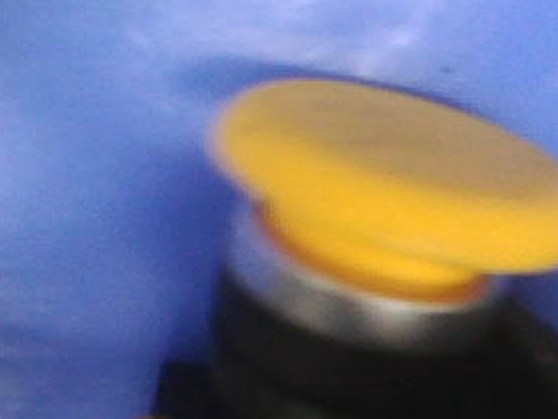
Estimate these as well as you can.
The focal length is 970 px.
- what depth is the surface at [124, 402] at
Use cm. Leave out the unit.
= 12.6
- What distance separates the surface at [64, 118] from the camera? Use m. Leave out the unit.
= 0.113
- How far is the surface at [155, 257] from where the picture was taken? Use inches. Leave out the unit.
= 4.7
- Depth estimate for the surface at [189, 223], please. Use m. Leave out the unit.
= 0.119
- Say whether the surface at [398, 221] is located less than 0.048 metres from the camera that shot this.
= nope
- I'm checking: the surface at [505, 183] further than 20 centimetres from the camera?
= nope
